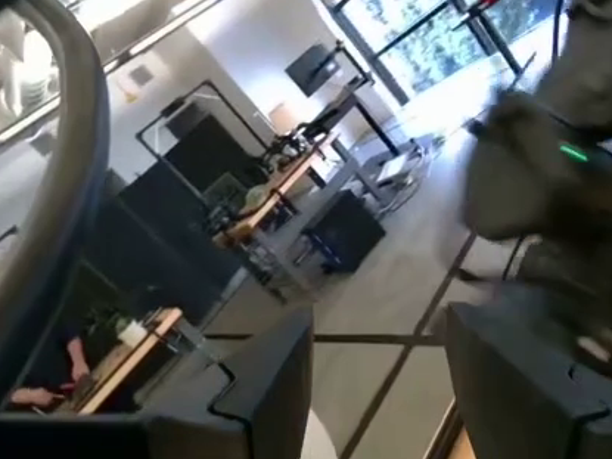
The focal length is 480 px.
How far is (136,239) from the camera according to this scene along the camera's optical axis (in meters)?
4.22

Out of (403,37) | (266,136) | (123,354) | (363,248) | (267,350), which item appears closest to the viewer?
(267,350)

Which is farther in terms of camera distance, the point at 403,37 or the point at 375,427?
the point at 403,37

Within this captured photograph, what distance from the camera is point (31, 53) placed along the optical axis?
3943 mm

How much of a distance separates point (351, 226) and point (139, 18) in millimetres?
2703

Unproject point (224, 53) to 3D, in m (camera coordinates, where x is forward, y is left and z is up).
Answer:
(4.631, 0.760, 1.661)

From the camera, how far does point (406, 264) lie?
3.19m

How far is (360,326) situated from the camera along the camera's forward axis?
116.83 inches

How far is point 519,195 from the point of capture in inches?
9.20

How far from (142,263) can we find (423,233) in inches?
95.20

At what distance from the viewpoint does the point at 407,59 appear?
513.3 cm

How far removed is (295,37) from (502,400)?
5.21 metres

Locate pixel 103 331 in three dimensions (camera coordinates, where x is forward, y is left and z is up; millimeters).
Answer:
(3083, 1271, -645)

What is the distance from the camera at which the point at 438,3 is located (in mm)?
4768

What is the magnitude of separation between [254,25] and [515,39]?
2.59 meters

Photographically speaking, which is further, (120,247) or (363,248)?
(120,247)

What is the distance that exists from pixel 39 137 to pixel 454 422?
4.80m

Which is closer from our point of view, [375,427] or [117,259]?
[375,427]

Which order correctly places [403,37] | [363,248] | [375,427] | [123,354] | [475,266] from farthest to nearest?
[403,37]
[363,248]
[123,354]
[475,266]
[375,427]

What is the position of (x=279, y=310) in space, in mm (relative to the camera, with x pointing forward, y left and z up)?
(3977, 214, -675)

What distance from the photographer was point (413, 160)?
4.57 meters

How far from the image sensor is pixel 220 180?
3914mm

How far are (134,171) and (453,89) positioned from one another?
11.152 ft
